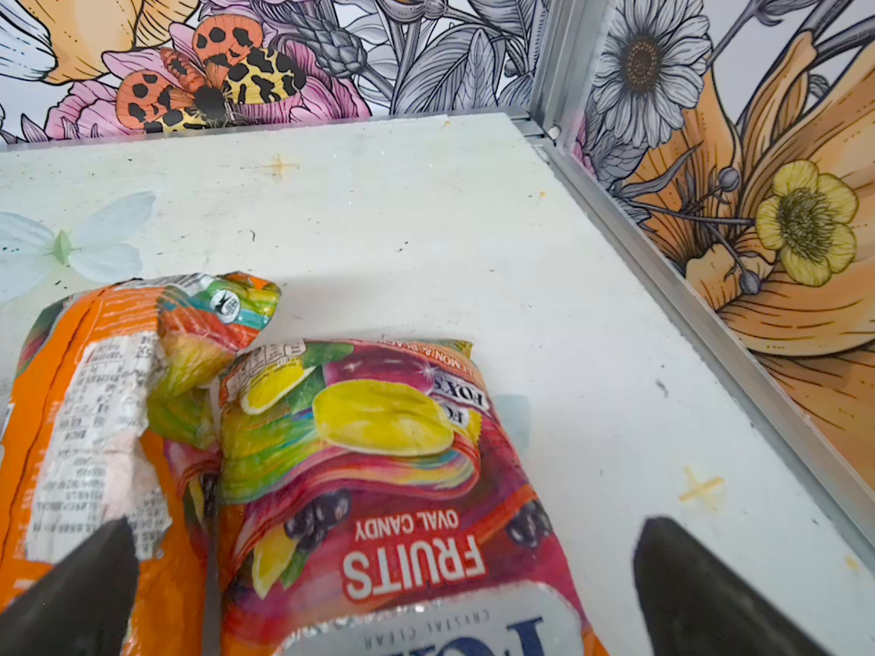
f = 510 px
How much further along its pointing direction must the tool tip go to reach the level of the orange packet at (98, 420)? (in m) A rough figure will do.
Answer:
0.05
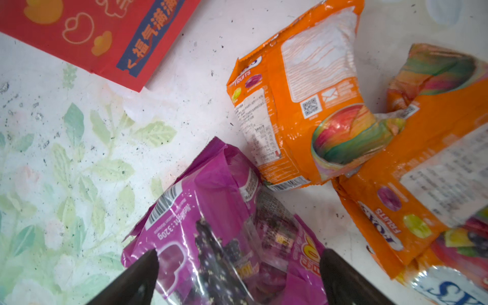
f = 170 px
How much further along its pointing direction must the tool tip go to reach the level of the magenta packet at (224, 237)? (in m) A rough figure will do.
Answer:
0.02
